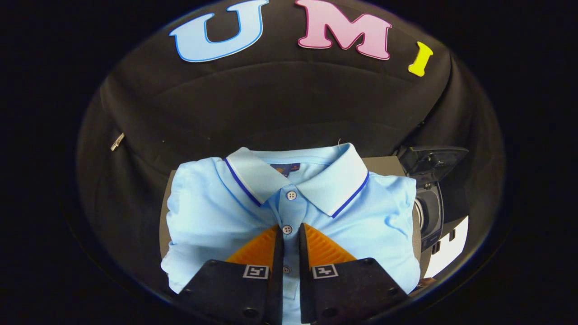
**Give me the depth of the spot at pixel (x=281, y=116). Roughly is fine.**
57 centimeters

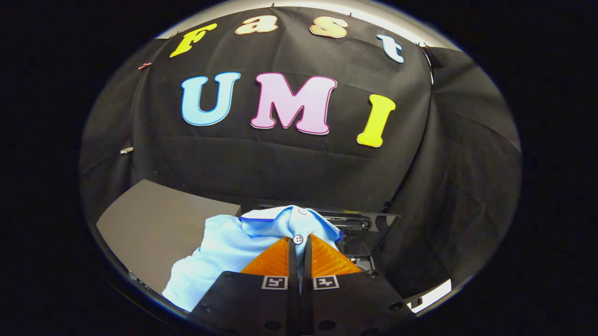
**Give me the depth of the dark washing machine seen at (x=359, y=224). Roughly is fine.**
32 centimeters

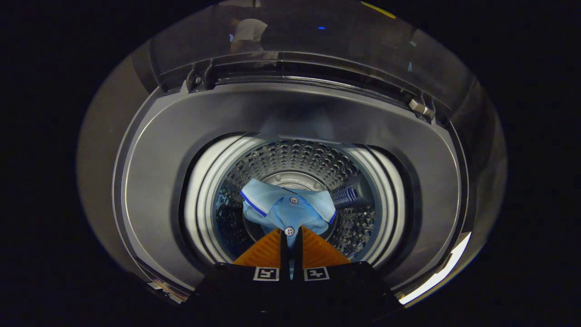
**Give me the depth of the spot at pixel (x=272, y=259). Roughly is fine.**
9 centimeters

